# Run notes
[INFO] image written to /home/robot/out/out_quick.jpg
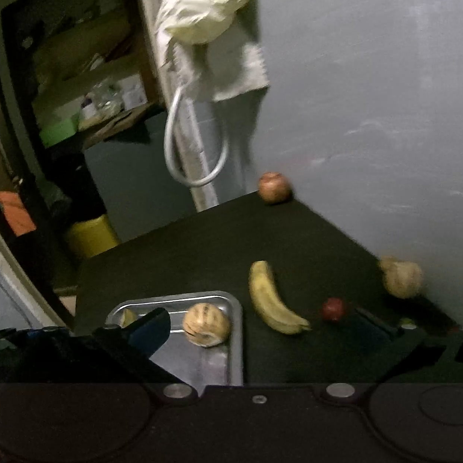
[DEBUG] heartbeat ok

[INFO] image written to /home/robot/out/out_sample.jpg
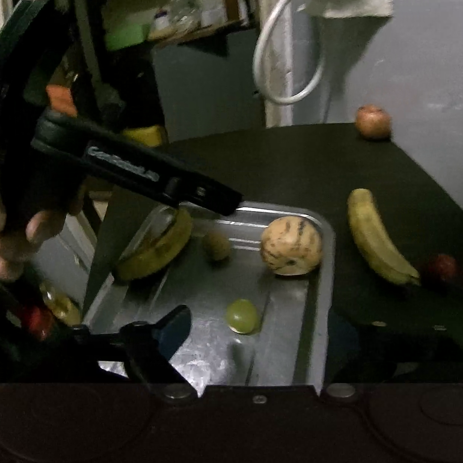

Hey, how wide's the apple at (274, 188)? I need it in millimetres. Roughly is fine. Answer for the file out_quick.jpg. Around 67 mm, I'd say.
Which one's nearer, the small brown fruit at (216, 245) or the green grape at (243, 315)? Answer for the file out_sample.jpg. Should be the green grape.
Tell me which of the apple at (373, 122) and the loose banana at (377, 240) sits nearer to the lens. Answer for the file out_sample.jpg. Closer: the loose banana
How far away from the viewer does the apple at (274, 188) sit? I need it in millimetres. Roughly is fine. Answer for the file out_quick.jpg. 532 mm or so.
